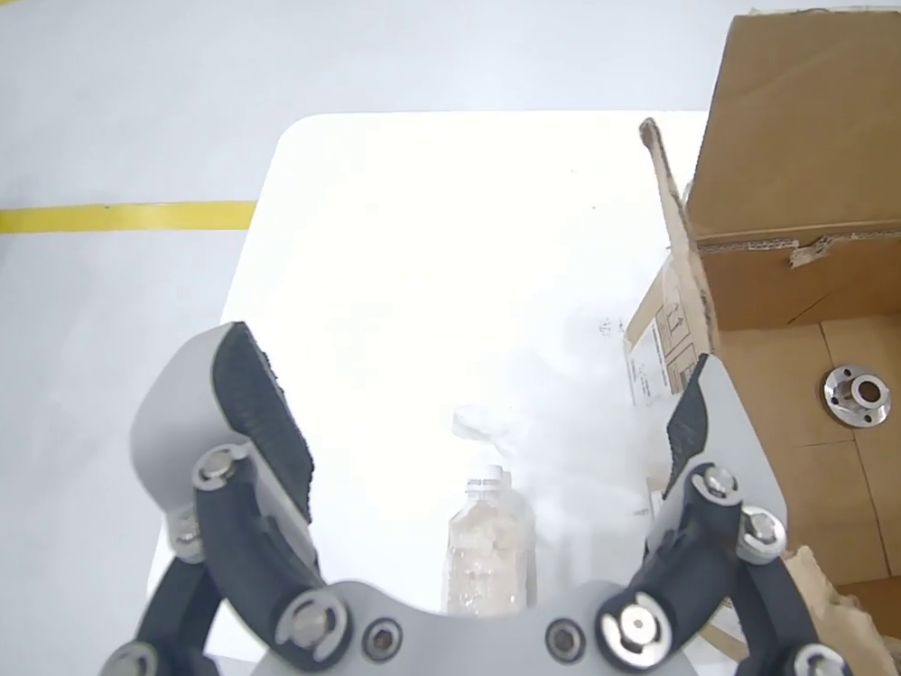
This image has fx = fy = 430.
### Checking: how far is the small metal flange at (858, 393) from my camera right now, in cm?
35.6 cm.

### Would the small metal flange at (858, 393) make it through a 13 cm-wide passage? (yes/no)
Yes.

